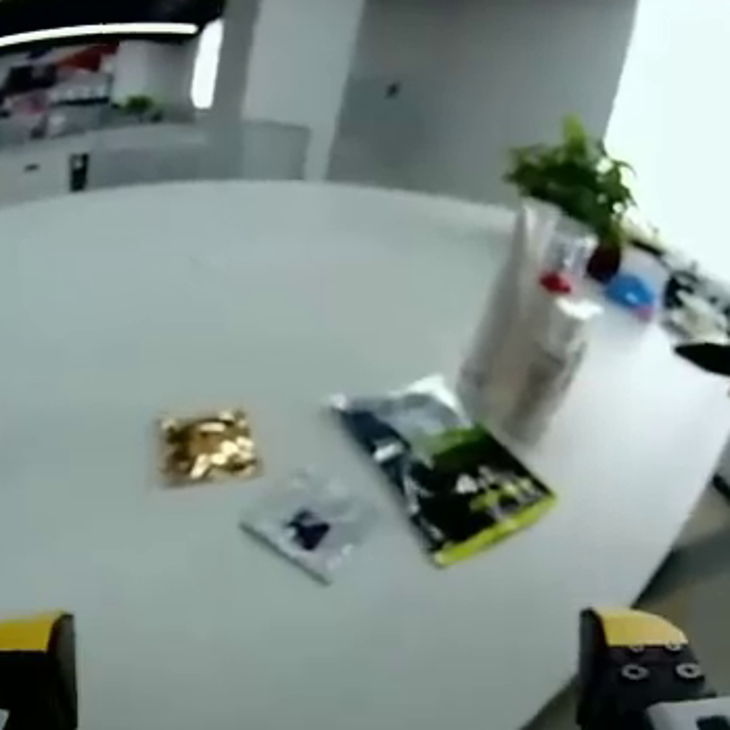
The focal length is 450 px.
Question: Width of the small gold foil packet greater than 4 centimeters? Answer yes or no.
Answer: Yes.

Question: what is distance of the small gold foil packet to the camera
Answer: 29.5 centimeters.

